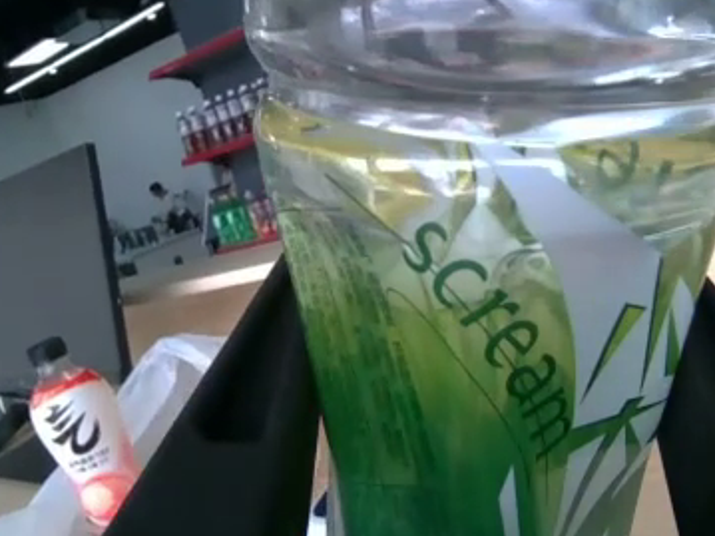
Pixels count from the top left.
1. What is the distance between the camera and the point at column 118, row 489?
around 61.3 centimeters
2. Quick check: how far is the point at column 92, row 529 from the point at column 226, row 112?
around 226.1 centimeters
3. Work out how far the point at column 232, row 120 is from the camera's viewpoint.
around 269.1 centimeters
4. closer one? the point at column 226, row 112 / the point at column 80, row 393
the point at column 80, row 393
